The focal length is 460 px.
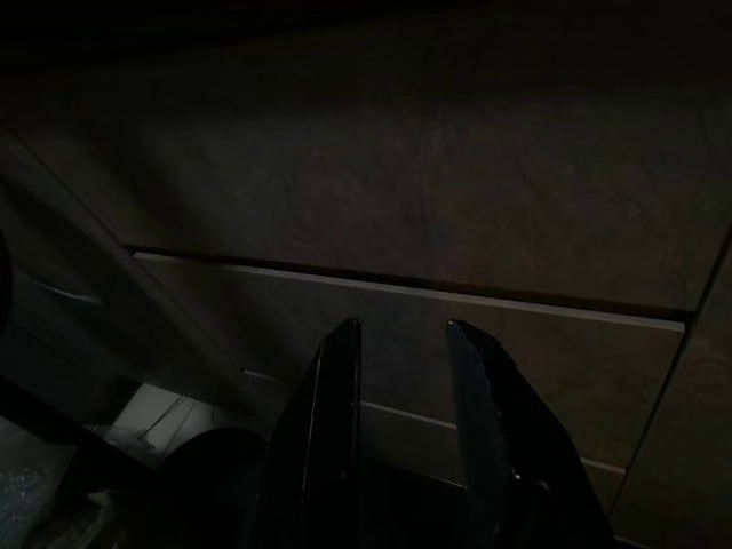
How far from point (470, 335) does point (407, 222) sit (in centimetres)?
17.6

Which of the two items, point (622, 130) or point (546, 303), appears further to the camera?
point (546, 303)

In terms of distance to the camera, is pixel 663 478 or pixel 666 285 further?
pixel 663 478

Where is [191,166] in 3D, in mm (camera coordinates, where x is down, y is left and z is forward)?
(-69, 120, 310)

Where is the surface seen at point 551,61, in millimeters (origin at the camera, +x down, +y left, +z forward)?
(-77, -67, 170)

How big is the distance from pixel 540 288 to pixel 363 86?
153 mm

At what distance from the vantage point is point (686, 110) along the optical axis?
6.55 inches

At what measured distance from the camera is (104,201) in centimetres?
39.7

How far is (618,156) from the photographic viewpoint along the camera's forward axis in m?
0.190

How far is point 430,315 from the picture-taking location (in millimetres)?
333

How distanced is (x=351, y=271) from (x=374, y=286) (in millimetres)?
20

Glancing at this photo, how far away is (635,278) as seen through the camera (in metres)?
0.239

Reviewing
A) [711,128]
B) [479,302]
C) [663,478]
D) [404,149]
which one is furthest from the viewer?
[663,478]

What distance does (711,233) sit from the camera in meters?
0.202

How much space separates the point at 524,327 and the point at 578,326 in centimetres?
3.3

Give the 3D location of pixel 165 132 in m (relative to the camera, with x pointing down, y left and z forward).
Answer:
(-0.087, 0.130, 0.291)

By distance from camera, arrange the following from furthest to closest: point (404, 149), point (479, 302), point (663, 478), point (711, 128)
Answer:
point (663, 478) > point (479, 302) > point (404, 149) > point (711, 128)

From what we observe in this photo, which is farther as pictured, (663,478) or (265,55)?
(663,478)

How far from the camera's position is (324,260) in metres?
0.338

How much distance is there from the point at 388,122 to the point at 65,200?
0.352 meters

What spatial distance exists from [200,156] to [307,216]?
0.258 ft

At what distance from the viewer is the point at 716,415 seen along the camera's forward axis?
30.1 cm

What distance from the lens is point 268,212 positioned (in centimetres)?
31.7
